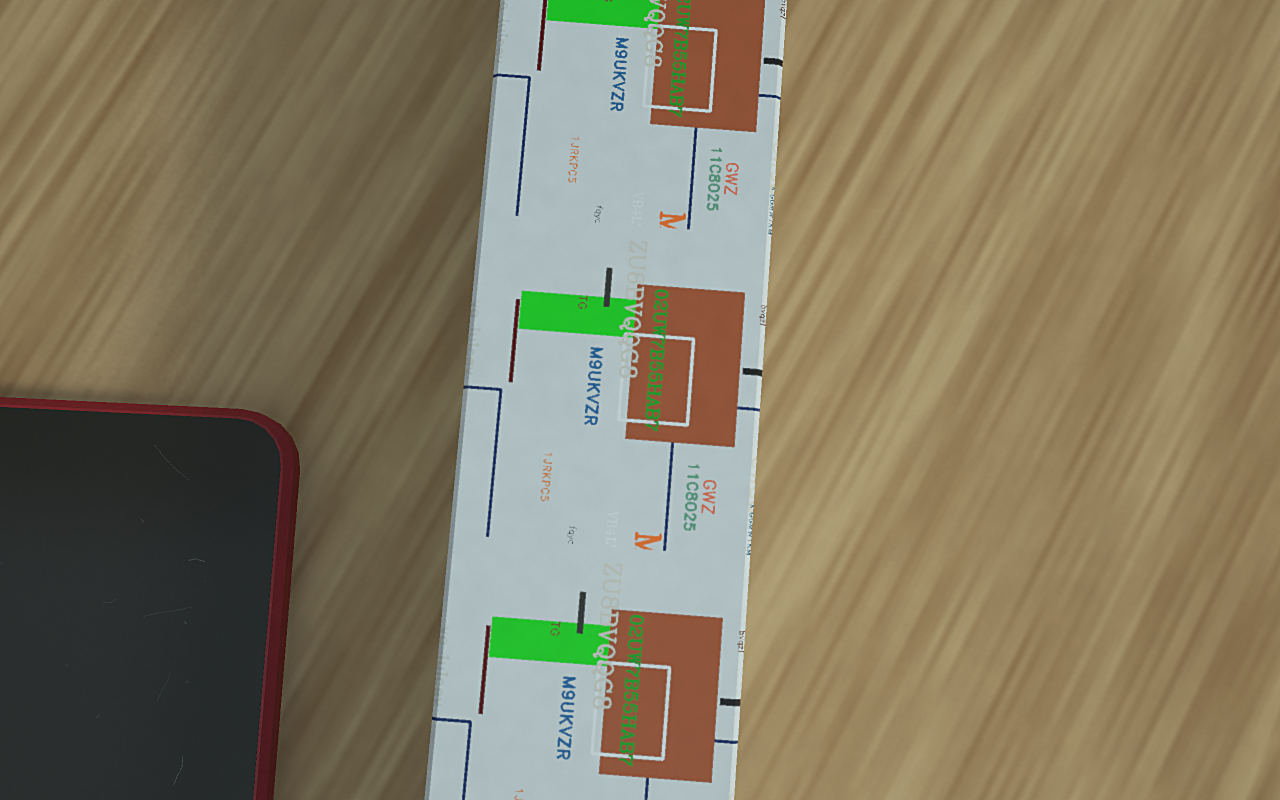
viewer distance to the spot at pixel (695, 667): 21 cm
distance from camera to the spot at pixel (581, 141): 22 cm
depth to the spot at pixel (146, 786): 24 cm
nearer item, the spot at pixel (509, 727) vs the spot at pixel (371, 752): the spot at pixel (509, 727)
